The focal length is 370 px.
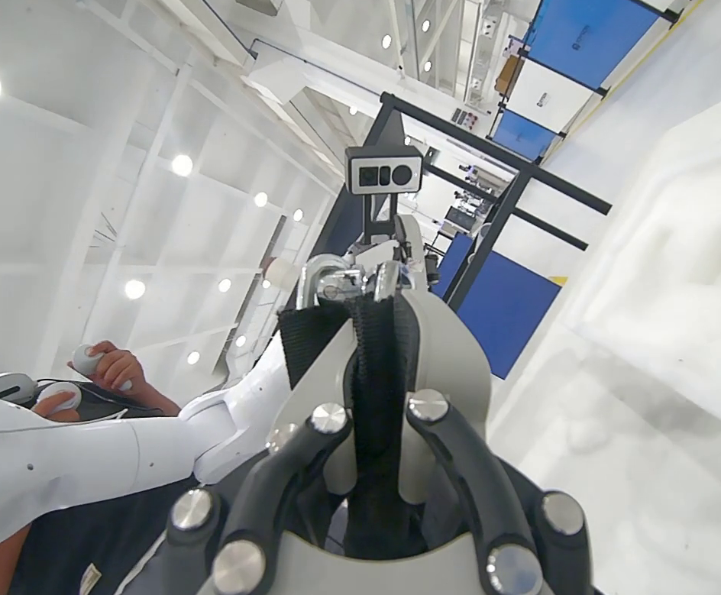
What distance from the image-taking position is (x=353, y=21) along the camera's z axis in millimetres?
4670

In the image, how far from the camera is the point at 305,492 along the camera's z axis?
0.073 m

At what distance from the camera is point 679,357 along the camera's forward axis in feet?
0.709

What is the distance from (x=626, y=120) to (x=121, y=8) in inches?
158.40

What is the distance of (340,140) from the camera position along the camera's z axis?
5.749m

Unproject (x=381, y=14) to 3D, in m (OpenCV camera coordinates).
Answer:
(0.275, -3.683, 4.762)

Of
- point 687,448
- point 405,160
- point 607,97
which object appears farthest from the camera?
point 607,97

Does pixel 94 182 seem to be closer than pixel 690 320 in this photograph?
No

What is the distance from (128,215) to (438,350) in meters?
4.398

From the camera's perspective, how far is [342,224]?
0.816m

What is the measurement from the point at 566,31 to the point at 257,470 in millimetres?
3959

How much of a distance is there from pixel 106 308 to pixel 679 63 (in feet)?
17.103

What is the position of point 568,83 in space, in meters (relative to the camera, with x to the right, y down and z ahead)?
(1.974, -2.054, 3.272)

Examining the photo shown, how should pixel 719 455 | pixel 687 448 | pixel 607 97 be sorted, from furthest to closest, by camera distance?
pixel 607 97
pixel 687 448
pixel 719 455

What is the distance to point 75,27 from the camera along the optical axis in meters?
2.830

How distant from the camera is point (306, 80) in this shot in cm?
410.1

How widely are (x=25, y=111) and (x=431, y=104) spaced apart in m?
3.493

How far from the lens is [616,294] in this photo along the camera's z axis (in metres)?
0.336

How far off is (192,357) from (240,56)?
3.831 metres

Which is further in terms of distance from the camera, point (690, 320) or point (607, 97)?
point (607, 97)

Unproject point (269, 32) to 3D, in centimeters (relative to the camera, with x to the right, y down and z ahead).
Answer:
(-94.4, -277.0, 393.6)

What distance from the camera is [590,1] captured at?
249.9 cm

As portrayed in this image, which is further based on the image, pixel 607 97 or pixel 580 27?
pixel 607 97
